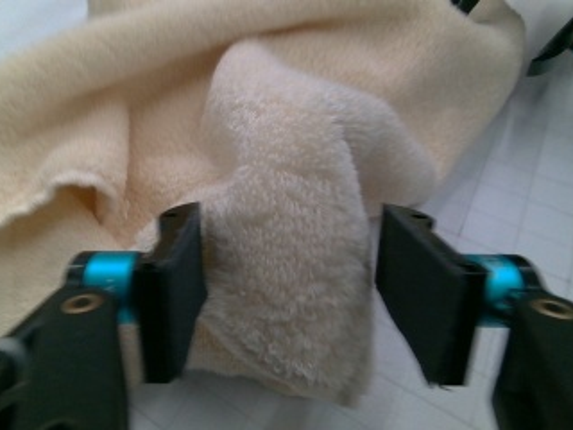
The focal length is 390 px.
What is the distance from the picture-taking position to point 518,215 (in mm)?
202

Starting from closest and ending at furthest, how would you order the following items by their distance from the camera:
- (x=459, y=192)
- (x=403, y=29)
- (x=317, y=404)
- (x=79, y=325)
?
(x=79, y=325) < (x=317, y=404) < (x=403, y=29) < (x=459, y=192)

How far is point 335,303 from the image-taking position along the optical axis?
9.8 centimetres

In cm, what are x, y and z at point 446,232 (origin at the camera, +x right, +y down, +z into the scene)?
(7.6, 0.8, 19.3)

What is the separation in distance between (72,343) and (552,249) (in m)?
0.206

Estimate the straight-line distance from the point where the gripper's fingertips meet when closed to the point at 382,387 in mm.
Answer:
78

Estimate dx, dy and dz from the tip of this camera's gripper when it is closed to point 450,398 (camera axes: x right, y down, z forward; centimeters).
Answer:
(6.0, 6.2, 3.6)

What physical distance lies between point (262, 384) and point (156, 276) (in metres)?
0.093

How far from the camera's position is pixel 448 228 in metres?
0.195

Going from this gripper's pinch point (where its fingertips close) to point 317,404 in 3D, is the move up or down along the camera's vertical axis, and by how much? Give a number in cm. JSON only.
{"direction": "down", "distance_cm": 6.4}

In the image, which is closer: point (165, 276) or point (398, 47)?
point (165, 276)

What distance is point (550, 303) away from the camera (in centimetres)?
7.0

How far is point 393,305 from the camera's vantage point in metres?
0.096

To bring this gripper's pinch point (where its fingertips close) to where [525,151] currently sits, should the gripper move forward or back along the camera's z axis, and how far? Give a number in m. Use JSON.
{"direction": "forward", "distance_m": 0.116}

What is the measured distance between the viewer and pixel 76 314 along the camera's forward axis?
0.201 feet

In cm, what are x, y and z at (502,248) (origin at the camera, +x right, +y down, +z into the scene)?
(10.0, 1.5, 19.0)

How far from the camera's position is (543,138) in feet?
0.774

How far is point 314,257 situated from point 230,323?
3.0 centimetres

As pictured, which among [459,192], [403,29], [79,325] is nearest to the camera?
[79,325]

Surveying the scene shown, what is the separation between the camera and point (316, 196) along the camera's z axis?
0.096 m

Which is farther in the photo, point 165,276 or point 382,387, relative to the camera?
point 382,387

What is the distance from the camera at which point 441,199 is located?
205mm

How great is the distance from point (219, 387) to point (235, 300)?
62 mm

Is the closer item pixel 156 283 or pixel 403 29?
pixel 156 283

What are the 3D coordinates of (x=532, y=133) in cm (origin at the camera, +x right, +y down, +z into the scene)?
(14.3, -4.8, 23.8)

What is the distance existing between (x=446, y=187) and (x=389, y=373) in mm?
104

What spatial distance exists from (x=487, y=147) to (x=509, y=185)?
28mm
